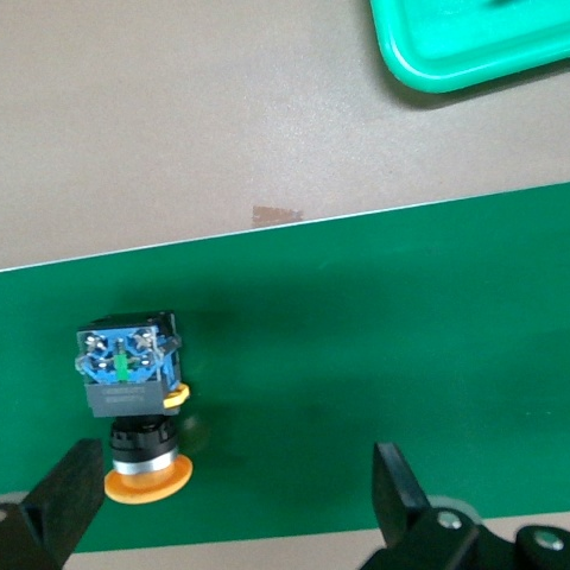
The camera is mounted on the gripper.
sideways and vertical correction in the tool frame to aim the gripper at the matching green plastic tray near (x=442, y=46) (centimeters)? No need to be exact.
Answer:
Right 10 centimeters; up 18 centimeters
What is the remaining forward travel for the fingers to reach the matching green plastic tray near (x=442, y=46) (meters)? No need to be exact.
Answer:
Approximately 0.10 meters
